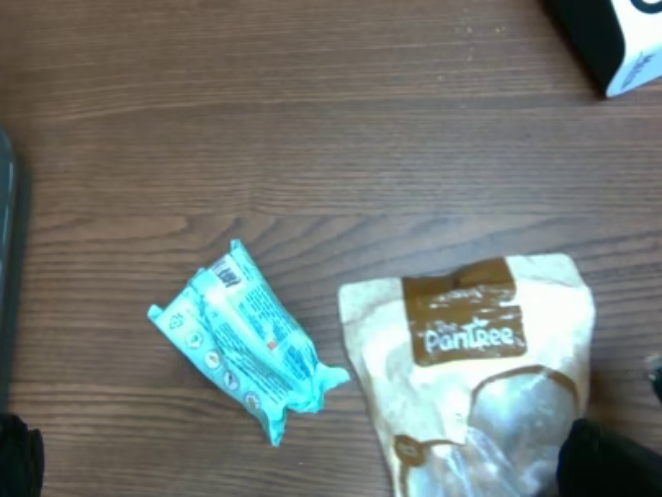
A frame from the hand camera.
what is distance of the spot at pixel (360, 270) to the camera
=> approximately 37.3 centimeters
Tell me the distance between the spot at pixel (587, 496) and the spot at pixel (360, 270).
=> approximately 28.8 centimeters
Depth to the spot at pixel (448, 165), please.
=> approximately 38.9 centimeters
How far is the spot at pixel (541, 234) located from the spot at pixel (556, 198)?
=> approximately 2.8 centimeters
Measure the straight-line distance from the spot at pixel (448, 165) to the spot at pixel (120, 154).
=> approximately 24.4 centimeters
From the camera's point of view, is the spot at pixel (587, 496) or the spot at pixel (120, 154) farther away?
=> the spot at pixel (120, 154)
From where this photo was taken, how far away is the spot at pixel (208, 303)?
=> approximately 33.8 centimeters
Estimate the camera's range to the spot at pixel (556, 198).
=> approximately 38.3 centimeters
